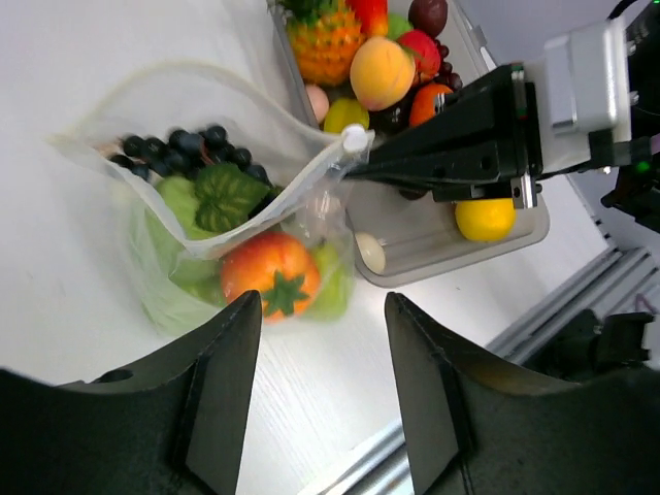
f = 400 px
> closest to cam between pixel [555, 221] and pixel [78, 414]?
Pixel [78, 414]
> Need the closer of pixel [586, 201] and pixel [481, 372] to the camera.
Pixel [481, 372]
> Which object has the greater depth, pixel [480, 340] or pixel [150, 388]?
Pixel [480, 340]
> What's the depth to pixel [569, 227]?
About 27.1 inches
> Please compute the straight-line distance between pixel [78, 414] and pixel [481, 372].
About 2.6 inches
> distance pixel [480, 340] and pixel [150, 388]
About 22.2 inches
